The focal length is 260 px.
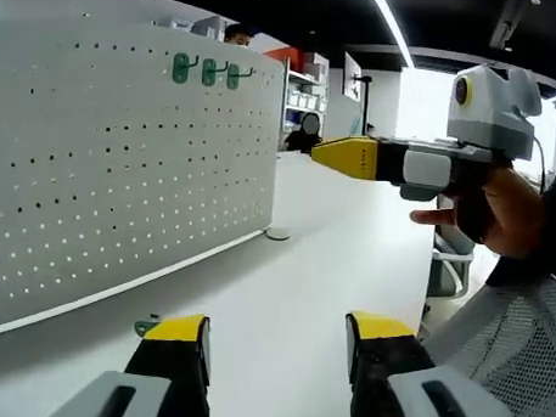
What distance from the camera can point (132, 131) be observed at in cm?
27.9

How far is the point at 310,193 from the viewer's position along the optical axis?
0.91 metres

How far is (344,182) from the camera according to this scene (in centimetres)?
115.4

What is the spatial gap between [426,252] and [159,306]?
0.55 m

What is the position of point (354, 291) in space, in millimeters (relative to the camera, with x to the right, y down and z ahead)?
(122, 133, 387)

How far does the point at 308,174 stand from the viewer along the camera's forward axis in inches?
49.21

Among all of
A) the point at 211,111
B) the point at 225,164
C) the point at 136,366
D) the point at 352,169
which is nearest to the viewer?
the point at 136,366

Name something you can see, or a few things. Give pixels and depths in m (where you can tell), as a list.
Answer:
- pegboard [66,173]: 0.222 m
- white table [285,259]: 0.471 m
- white mesh chair [523,368]

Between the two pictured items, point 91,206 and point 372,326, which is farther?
point 91,206

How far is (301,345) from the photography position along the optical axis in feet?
0.91

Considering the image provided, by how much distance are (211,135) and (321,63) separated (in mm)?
5023

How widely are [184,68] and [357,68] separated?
7.137ft

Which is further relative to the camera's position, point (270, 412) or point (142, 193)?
point (142, 193)

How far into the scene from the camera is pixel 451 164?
0.14 meters

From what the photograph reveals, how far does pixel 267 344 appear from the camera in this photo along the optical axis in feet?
0.90

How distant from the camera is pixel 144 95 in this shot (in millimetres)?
275

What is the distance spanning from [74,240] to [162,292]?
5.84 inches

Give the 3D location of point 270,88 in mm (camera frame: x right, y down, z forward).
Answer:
(-14, -234, 465)
